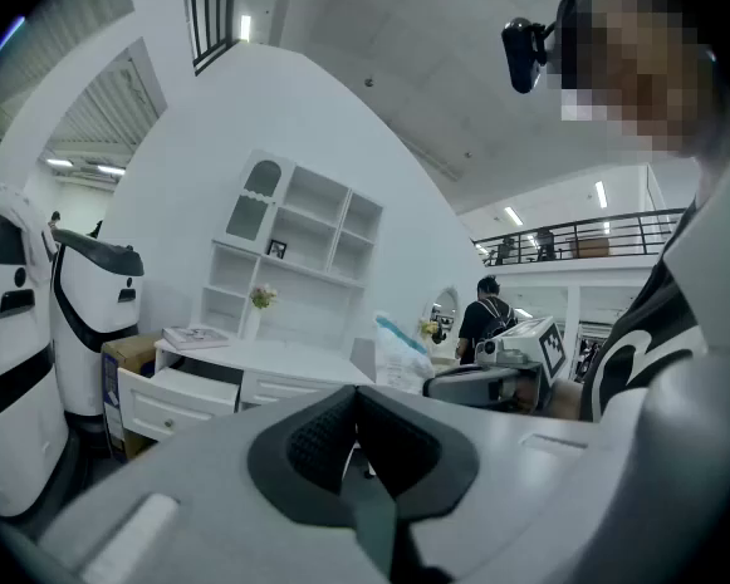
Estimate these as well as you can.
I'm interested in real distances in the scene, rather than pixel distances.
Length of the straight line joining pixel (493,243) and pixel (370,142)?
It's about 499.0 cm.
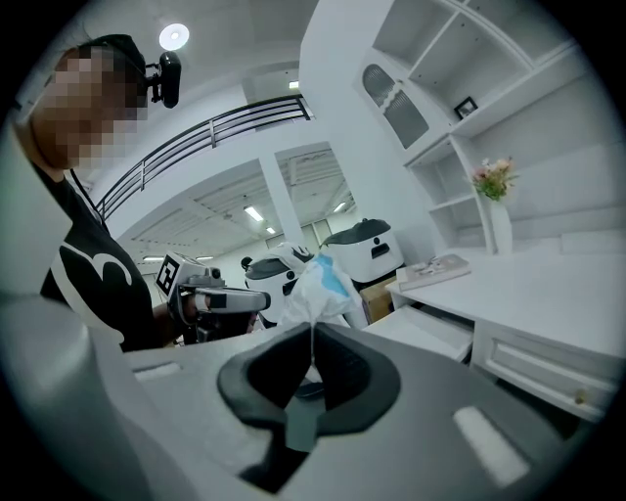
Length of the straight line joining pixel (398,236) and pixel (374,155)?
It's about 79.5 cm.
